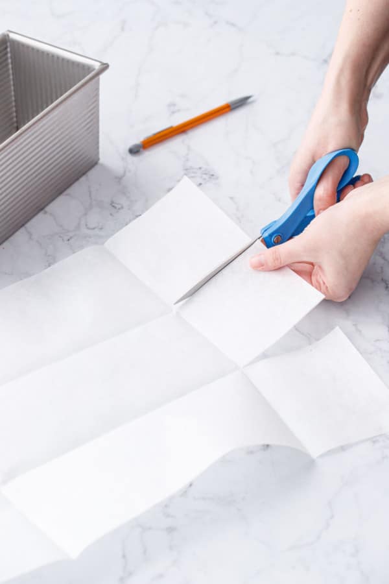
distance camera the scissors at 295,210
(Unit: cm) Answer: 96.4
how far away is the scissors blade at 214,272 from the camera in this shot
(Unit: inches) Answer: 37.3
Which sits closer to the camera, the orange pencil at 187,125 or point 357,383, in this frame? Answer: point 357,383
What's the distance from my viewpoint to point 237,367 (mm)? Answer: 910
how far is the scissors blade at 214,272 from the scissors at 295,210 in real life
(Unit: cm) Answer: 8.8
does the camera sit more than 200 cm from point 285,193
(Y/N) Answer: N
